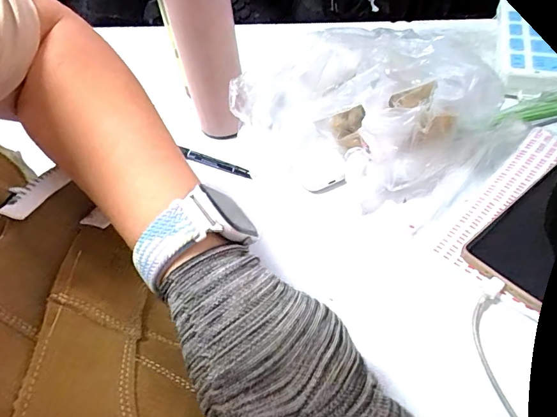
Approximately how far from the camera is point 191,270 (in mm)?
195

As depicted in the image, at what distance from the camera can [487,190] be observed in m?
0.395

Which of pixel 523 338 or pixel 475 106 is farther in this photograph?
pixel 475 106

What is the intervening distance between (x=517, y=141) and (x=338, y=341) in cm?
36.8

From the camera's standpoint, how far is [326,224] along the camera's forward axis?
0.408 meters

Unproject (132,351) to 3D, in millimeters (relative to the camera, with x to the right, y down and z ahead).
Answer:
(-77, 75, 208)

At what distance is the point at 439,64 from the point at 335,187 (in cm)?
14.9

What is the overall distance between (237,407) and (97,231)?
0.538 feet

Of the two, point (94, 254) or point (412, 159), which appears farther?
point (412, 159)

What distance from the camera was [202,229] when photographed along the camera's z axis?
0.650ft

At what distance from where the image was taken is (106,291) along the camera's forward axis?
0.230m

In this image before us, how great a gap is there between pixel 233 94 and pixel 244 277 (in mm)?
216

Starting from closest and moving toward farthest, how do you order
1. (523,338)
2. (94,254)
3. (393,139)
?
(94,254), (523,338), (393,139)

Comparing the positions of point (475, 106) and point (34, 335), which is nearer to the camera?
point (34, 335)

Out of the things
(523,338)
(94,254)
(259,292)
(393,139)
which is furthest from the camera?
(393,139)

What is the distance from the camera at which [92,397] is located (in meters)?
0.183

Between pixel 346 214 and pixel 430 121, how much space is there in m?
0.119

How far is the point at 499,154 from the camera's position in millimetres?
424

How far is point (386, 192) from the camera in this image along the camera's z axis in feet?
1.299

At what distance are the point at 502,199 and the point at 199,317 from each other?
0.328 meters

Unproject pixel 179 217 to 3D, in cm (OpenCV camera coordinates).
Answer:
(-5.0, 0.5, 19.9)

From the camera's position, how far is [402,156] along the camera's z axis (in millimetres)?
379

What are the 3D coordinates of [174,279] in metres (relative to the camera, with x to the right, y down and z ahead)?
(-0.051, 0.035, 0.195)
